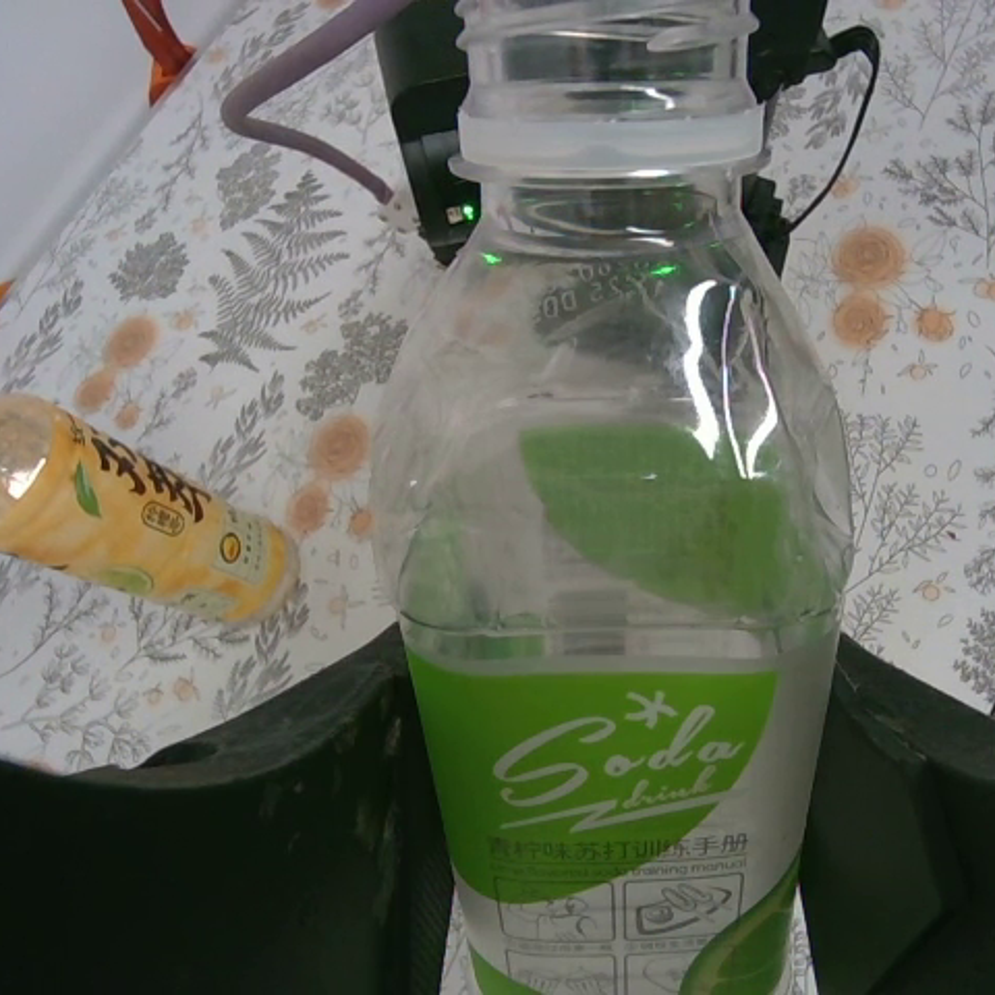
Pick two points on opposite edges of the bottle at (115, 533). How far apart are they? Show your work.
Physical span ≈ 5.9 cm
Endpoints: (100, 582), (140, 456)
Span in the image = √((140 − 100)² + (582 − 456)²) = 132 px
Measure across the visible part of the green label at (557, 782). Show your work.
Physical span ≈ 3.5 cm
Endpoints: (437, 777), (733, 791)
Span in the image = √((733 − 437)² + (791 − 777)²) = 296 px
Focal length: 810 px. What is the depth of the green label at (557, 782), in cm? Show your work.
Depth = focal length × physical span / span in the image = 810 × 3.5 / 296 = 9.6 cm
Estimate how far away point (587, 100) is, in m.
0.074
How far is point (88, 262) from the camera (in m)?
0.589
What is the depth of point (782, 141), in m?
0.494
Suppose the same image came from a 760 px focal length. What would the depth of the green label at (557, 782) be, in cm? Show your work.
Depth = focal length × physical span / span in the image = 760 × 3.5 / 296 = 9.0 cm
